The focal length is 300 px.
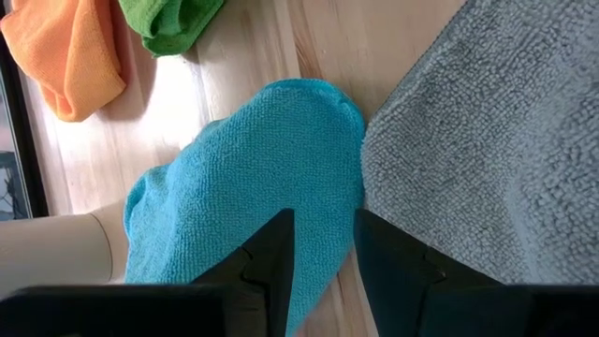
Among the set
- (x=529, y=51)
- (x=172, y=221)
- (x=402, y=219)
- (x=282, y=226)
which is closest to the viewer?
(x=282, y=226)

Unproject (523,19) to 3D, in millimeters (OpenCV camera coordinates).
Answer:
(87, -59, 117)

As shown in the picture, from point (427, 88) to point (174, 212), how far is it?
0.145 m

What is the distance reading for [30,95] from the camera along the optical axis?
0.435 m

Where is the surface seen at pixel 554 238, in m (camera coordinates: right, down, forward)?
(0.094, 0.025, 0.111)

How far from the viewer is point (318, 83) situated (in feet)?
0.527

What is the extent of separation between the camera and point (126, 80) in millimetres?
290

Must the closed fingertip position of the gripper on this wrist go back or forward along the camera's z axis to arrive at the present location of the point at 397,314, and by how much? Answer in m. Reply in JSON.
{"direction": "back", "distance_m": 0.038}

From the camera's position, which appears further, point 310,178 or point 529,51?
point 310,178

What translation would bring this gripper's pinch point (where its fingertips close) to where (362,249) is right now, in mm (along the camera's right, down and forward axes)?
(9, 5, -15)

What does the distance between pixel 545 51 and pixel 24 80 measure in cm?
59.9

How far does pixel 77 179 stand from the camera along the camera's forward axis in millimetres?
386

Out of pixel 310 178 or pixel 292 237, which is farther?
pixel 310 178

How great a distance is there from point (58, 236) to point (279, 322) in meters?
0.361

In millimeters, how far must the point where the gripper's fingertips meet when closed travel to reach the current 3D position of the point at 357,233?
12

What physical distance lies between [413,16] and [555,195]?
97mm

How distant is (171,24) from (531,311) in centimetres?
24.1

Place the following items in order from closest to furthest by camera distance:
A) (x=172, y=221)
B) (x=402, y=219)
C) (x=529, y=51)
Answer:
(x=529, y=51) → (x=402, y=219) → (x=172, y=221)

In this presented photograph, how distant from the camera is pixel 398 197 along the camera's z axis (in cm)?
14.5

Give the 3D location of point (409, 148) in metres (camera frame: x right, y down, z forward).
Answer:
(0.051, -0.011, 0.142)

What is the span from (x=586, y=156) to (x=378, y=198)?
0.078 m

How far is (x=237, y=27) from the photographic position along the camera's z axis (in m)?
0.204

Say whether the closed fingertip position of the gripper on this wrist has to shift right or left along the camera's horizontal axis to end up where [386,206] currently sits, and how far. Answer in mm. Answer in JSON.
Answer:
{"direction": "right", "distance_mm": 31}

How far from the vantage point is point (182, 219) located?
0.156m

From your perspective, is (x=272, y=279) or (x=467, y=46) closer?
(x=272, y=279)

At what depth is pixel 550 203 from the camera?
11.1cm

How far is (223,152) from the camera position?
0.528 feet
